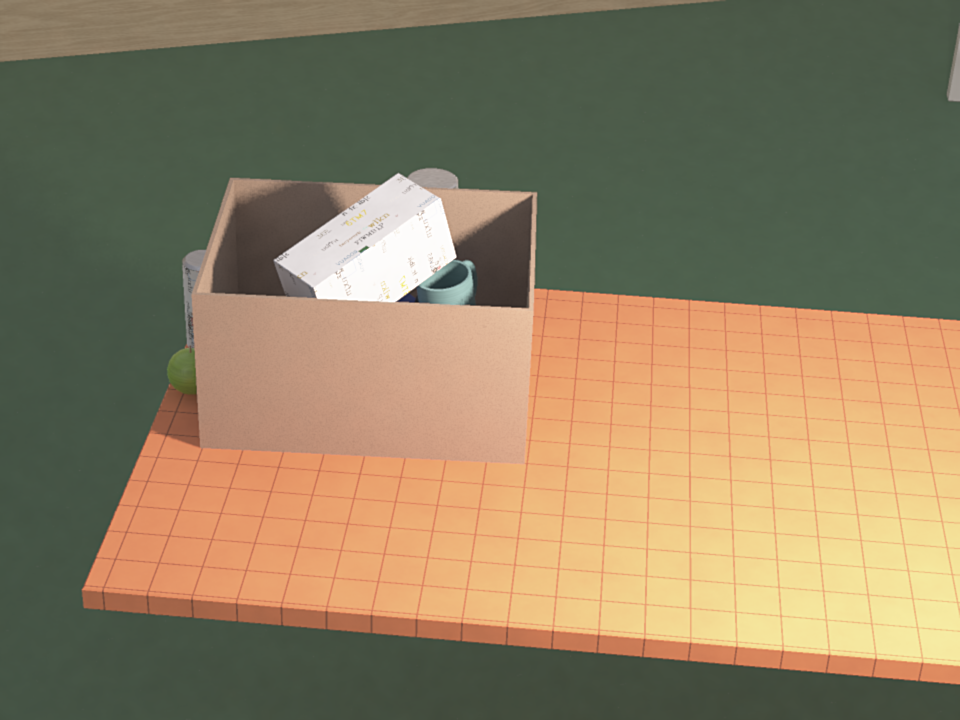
is pixel 655,218 nearer to camera compared to the box @ 371,247
no
Who's closer to the camera, pixel 793,236 or pixel 385,334? Reply in plain English.
Pixel 385,334 is closest.
How far from the camera would you say pixel 820,483 is? A rough figure will do. Reply in plain English.
Somewhere near 228 cm.
From this vantage point, how far off is pixel 280,433? A rough figure will do. Reply in plain English.
I'd estimate 229 cm.
